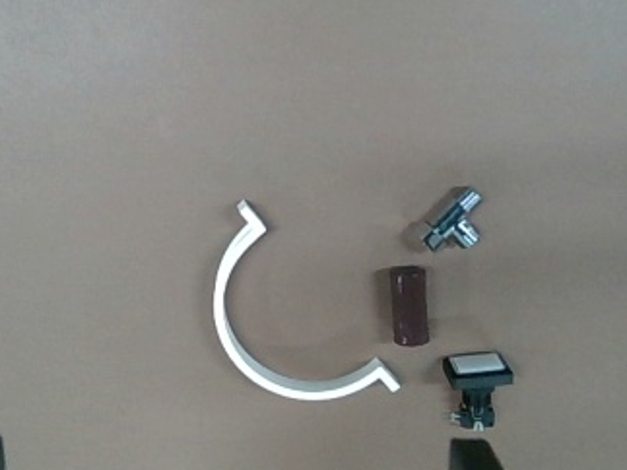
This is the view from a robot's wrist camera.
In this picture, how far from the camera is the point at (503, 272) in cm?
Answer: 64.1 centimetres
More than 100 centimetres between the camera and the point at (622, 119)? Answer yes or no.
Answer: No
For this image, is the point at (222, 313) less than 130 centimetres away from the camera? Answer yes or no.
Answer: Yes
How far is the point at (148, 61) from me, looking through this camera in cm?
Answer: 58.0 centimetres
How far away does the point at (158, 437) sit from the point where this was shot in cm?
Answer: 64.4 centimetres
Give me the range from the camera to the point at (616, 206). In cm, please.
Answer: 63.8 centimetres
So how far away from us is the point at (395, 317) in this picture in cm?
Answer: 62.3 centimetres
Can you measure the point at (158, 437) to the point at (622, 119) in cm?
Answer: 46.9 centimetres
